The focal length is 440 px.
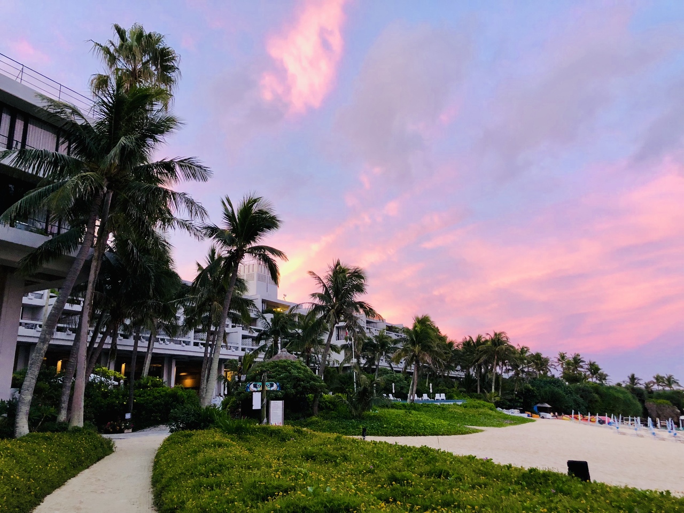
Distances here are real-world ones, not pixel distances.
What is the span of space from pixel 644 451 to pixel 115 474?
2087 cm

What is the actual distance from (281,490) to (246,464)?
2.35 meters

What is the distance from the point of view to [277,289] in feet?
213

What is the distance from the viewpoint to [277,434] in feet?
46.5

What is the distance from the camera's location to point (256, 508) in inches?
224

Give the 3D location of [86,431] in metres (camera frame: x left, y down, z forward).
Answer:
(8.40, 5.76, 14.59)

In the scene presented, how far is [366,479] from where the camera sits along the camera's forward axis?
7.70 metres

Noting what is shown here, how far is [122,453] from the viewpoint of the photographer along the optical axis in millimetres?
14586

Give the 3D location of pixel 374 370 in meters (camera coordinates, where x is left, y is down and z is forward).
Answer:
(-4.98, 17.31, 67.19)

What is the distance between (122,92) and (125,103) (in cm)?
55

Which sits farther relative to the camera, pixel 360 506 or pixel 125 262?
pixel 125 262

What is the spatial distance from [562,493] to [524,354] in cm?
7123

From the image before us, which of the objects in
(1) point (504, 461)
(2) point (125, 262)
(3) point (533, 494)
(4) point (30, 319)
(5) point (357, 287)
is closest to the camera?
(3) point (533, 494)

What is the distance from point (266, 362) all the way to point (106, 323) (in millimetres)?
8879

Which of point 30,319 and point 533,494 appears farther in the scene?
point 30,319

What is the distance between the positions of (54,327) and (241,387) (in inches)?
450

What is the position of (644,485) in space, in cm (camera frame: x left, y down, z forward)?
(-723, 548, 1059)

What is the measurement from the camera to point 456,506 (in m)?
5.93

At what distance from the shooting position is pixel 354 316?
30.2 m

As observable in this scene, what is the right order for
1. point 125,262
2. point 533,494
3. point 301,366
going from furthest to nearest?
point 301,366
point 125,262
point 533,494

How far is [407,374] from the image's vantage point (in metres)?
77.0

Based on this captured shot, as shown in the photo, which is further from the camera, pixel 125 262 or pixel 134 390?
pixel 134 390

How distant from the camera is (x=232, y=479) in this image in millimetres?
7254
